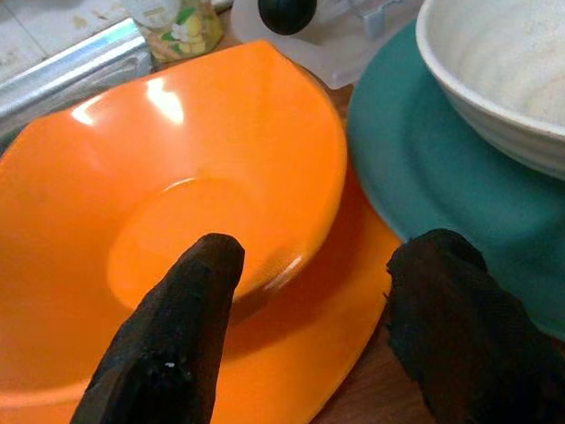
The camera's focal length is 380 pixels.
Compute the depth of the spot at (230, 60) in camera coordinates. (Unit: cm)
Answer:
21.4
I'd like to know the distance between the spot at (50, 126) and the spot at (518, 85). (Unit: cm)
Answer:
25.9
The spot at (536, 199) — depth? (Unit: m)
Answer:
0.151
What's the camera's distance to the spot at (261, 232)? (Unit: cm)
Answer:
18.8
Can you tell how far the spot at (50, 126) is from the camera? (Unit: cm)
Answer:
22.6
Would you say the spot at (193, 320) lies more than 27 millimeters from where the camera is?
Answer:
Yes
